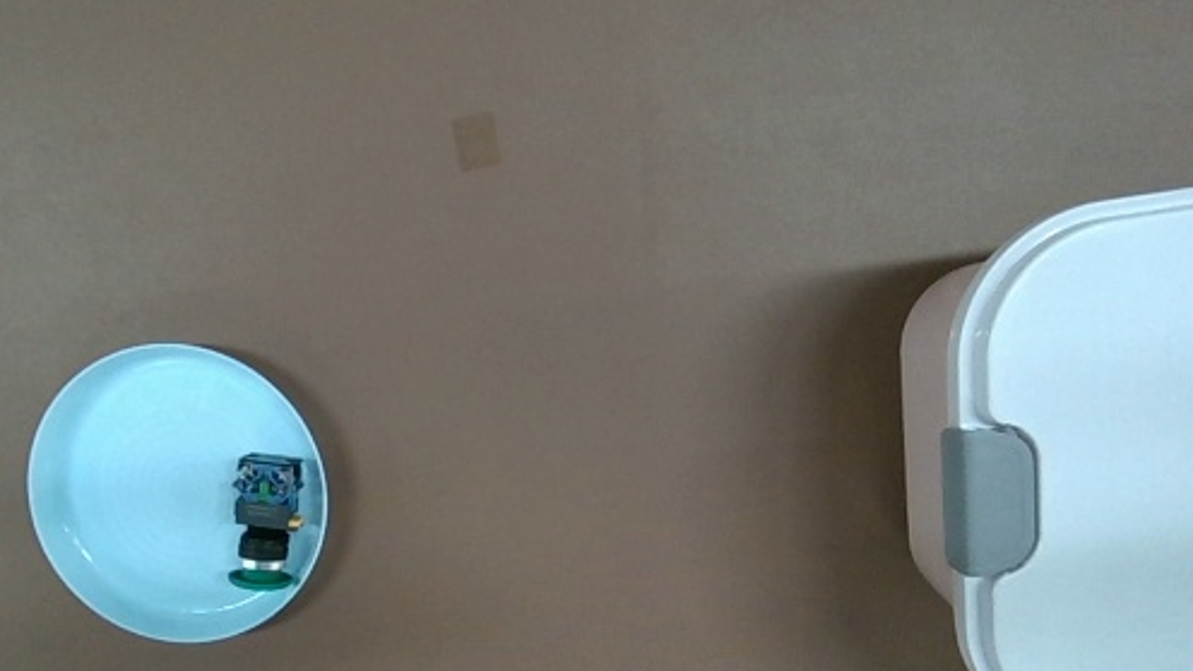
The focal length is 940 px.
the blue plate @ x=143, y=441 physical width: 181 millimeters.
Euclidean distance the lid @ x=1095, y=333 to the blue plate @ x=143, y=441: 498 millimeters.
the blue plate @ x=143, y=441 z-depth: 570 millimeters.
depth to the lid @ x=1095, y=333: 379 millimeters.
